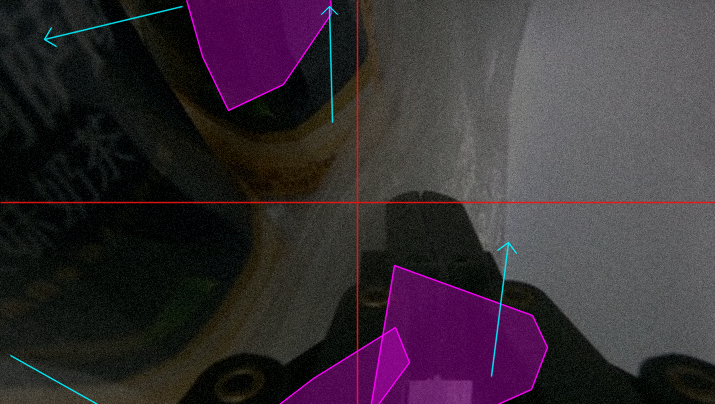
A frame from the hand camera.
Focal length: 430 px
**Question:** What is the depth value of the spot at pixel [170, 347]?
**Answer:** 2.9 in.

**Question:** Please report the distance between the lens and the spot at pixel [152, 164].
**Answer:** That's 2.3 in.

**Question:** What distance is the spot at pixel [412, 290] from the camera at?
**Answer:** That's 3.0 in.

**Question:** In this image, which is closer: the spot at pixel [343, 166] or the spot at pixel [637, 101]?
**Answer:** The spot at pixel [343, 166] is closest.

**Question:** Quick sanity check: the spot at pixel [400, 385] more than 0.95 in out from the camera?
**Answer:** Yes

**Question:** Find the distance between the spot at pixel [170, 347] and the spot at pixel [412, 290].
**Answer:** roughly 1.7 in

